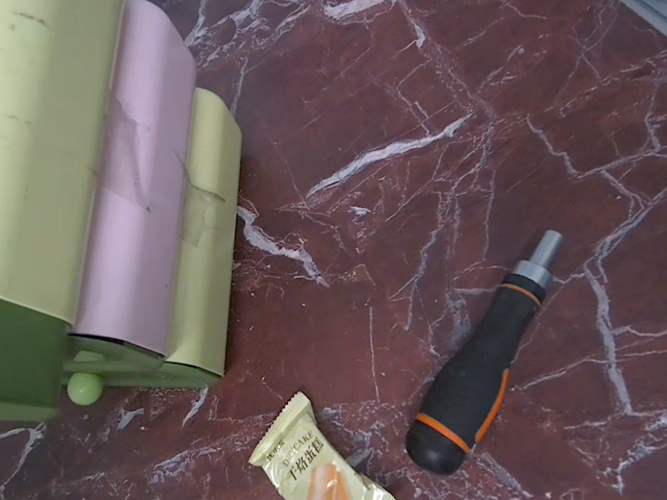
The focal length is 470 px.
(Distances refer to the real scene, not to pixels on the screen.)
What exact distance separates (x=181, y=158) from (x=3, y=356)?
0.523 ft

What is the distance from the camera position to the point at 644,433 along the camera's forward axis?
0.27 metres

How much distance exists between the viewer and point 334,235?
35.9 centimetres

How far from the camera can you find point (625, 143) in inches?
13.28

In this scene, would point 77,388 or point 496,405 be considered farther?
point 77,388

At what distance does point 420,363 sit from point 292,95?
241mm

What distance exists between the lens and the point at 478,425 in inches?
10.36

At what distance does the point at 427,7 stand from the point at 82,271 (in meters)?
0.34

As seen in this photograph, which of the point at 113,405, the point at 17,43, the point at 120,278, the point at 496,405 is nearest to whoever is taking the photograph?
the point at 17,43

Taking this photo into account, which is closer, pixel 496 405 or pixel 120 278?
pixel 120 278

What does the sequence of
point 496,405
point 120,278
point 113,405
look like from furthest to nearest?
1. point 113,405
2. point 496,405
3. point 120,278

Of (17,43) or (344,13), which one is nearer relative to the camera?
(17,43)

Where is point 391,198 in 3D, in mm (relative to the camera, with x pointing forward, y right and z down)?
(360, 40, -34)

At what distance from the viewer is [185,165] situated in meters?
0.29

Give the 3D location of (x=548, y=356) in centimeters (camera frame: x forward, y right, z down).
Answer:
(29.7, 12.6, 6.1)

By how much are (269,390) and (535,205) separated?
21.4 centimetres

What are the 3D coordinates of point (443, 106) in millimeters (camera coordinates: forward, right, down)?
(379, 79, -99)

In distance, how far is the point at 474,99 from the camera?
375 mm

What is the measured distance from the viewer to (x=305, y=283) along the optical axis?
34.9cm

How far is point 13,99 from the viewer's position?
0.17 meters

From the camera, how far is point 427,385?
11.98 inches

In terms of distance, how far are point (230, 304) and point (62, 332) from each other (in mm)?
179

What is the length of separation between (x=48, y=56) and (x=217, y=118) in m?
0.16
